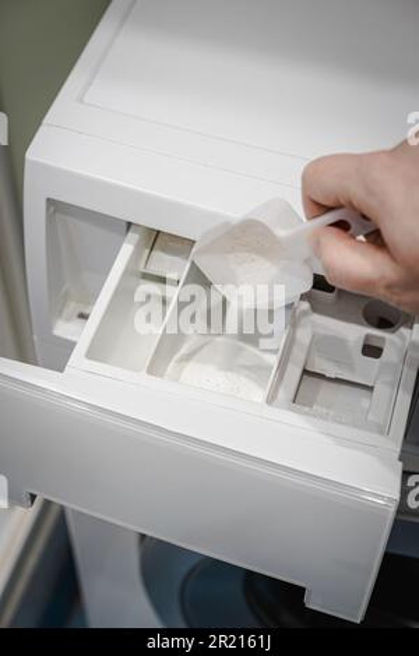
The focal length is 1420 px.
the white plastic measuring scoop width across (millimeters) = 71
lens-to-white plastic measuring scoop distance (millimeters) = 1020
